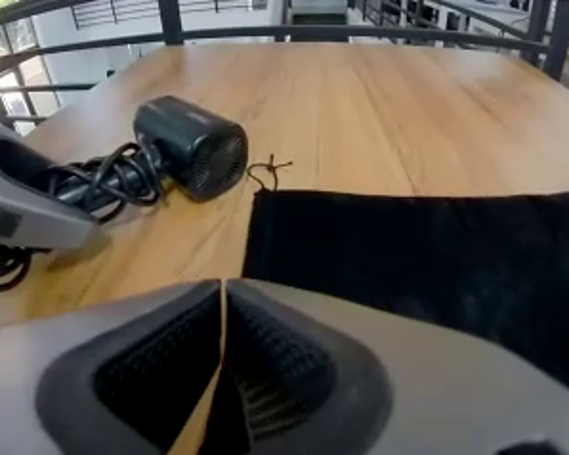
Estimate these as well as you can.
Input: For the surface at (x=126, y=111) and the surface at (x=371, y=155), which is farther from the camera?
Output: surface at (x=126, y=111)
Input: Between the surface at (x=377, y=167) and the surface at (x=16, y=18), which is further from where the shot was taken?
Output: surface at (x=16, y=18)
Input: How far does the surface at (x=56, y=293) lie from the point of view of this shot? Measure in cm. Leave out the unit.
Output: 17.7
Input: Which sits in front relative to the camera, the surface at (x=394, y=293) or the surface at (x=235, y=161)?
Output: surface at (x=394, y=293)
